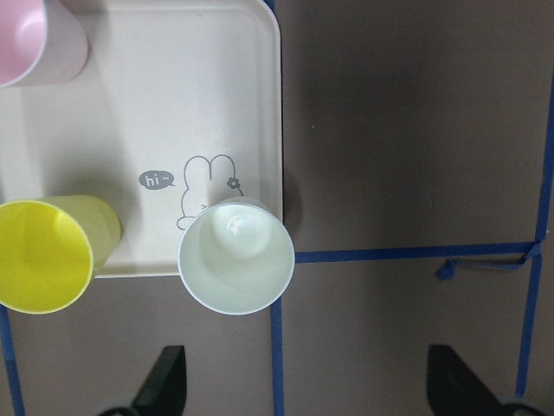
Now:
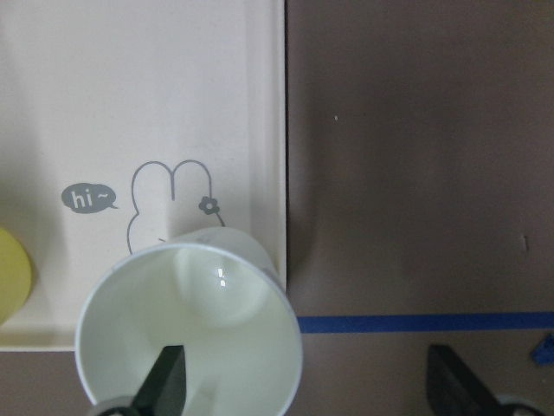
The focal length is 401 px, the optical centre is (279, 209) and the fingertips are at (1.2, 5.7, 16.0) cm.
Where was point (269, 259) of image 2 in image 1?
[273, 214]
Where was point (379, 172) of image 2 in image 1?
[341, 160]
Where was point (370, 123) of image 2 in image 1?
[334, 129]
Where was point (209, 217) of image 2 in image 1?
[233, 191]
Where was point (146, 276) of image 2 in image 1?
[201, 226]
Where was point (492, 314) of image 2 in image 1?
[412, 247]
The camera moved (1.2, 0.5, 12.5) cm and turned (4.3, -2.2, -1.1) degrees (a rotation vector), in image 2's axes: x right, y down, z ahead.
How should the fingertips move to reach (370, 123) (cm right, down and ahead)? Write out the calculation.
Match in image 1: (334, 129)
Lens distortion: small
Corrected for the turn = (334, 129) rotated by (-4.3, 2.2, 1.1) degrees = (350, 161)
Shift in y = 161 − 123 = 38 px
Pixels from centre = 161 − 209 = -48 px
Depth = (focal length × move down − pixels from centre × move ahead) / shift = (401 × 0.5 − (-48) × 12.5) / 38 = (200.5 − (-600)) / 38 = 800.5 / 38 = 21.1 cm
Right of the camera = (x − centre x) × depth / focal length = (370 − 279) × 21.1 / 401 = 4.8 cm
Down from the camera = (y − centre y) × depth / focal length = (123 − 209) × 21.1 / 401 = -4.5 cm
Offset = (right, down, depth) − fingertips = (4.8, -4.5, 21.1) − (1.2, 5.7, 16.0) = (3.6, -10.2, 5.1) cm
Between the fingers? no
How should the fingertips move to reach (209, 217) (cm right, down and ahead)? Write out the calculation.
Match in image 1: (233, 191)
Lens distortion: small
Corrected for the turn = (233, 191) rotated by (-4.3, 2.2, 1.1) degrees = (249, 220)
Shift in x = 249 − 209 = 40 px
Pixels from centre = 249 − 279 = -30 px
Depth = (focal length × move right − pixels from centre × move ahead) / shift = (401 × 1.2 − (-30) × 12.5) / 40 = (481.2 − (-375)) / 40 = 856.2 / 40 = 21.4 cm
Right of the camera = (x − centre x) × depth / focal length = (209 − 279) × 21.4 / 401 = -3.7 cm
Down from the camera = (y − centre y) × depth / focal length = (217 − 209) × 21.4 / 401 = 0.4 cm
Offset = (right, down, depth) − fingertips = (-3.7, 0.4, 21.4) − (1.2, 5.7, 16.0) = (-4.9, -5.3, 5.4) cm
Between the fingers? no
